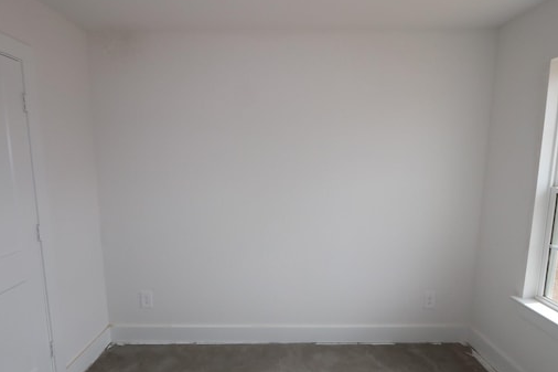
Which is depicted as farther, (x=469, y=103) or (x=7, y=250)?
(x=469, y=103)

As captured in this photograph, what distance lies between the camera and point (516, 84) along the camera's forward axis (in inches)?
78.3

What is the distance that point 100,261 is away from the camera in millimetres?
2292

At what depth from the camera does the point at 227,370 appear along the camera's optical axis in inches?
78.8

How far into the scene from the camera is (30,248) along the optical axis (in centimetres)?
162

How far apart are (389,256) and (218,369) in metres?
1.59

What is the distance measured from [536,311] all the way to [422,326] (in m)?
0.83

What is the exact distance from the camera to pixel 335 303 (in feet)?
7.61

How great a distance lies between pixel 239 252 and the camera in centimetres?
230

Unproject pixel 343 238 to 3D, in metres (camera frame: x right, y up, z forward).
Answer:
(0.53, -0.44, 2.29)

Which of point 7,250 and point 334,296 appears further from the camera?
point 334,296

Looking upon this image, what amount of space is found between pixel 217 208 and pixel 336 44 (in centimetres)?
155

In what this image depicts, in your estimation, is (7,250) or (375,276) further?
(375,276)

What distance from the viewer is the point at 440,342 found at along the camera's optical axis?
231 centimetres

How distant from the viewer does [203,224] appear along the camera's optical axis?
2.30 meters

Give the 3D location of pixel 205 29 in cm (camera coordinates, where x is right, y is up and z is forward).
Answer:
(-55, 115, 217)

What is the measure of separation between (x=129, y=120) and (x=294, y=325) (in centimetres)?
214

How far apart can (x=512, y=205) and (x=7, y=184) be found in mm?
3119

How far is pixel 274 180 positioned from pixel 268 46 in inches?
39.5

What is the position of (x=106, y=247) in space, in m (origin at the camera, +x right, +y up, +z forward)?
(-1.44, -0.52, 2.32)

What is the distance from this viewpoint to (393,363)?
2.06 meters
